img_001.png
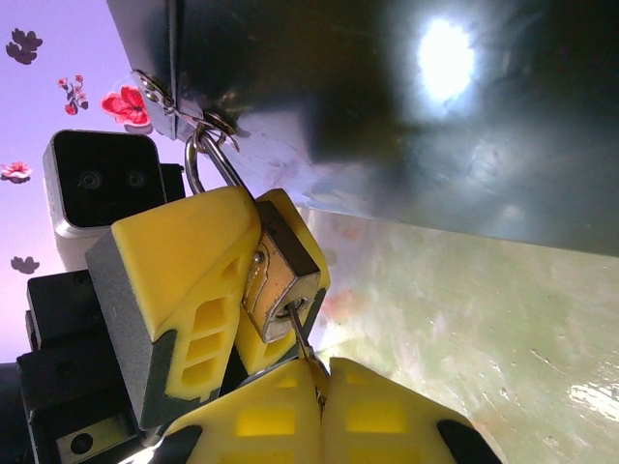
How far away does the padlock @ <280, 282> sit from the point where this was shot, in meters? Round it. 0.09 m
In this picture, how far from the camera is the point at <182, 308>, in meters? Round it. 0.09 m
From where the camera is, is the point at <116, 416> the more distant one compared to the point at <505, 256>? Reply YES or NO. NO
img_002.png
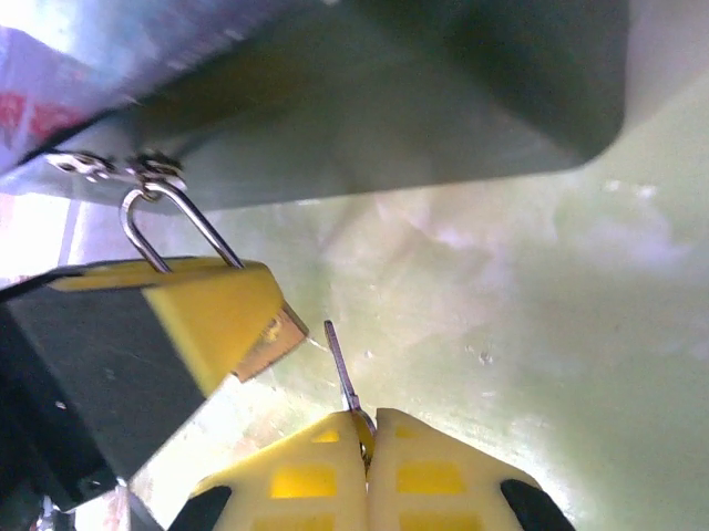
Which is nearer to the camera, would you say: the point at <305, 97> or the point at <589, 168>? The point at <305, 97>
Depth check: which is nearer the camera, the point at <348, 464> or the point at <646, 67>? The point at <348, 464>
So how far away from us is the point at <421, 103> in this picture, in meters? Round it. 0.07 m
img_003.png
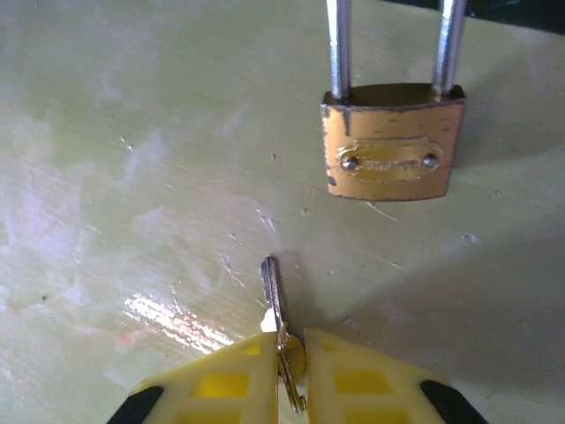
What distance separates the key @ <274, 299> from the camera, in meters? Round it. 0.10 m
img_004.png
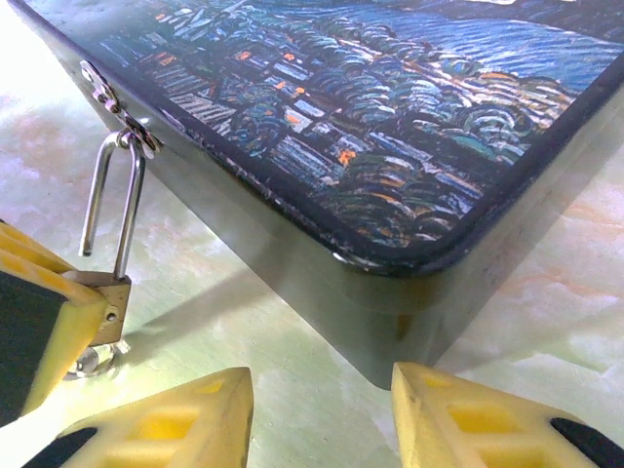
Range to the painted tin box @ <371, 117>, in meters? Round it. 0.08 m
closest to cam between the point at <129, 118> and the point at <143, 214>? The point at <129, 118>
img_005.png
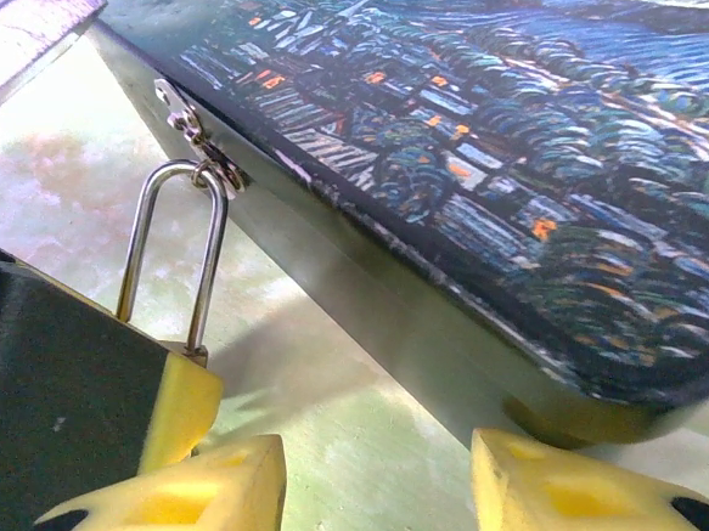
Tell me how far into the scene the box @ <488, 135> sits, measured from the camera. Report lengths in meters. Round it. 0.08 m
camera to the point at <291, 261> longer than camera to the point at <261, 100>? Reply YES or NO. YES
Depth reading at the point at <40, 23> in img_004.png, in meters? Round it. 0.13 m
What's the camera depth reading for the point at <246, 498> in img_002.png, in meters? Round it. 0.06 m
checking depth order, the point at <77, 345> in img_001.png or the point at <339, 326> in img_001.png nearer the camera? The point at <77, 345> in img_001.png
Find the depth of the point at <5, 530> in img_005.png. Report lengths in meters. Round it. 0.09 m
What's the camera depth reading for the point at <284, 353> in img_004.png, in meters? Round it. 0.14 m
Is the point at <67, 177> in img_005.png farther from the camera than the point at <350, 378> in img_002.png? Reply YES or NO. YES
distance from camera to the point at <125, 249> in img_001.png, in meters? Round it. 0.09 m
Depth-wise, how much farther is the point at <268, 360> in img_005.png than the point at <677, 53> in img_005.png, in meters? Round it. 0.08 m
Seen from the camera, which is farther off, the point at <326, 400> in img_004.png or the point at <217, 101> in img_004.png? The point at <326, 400> in img_004.png
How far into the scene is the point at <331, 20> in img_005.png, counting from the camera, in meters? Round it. 0.12 m
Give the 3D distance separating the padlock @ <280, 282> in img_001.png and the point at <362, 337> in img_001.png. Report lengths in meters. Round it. 0.25 m
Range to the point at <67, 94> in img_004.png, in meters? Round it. 0.28 m
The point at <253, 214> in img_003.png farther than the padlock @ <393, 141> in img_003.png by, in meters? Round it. 0.03 m
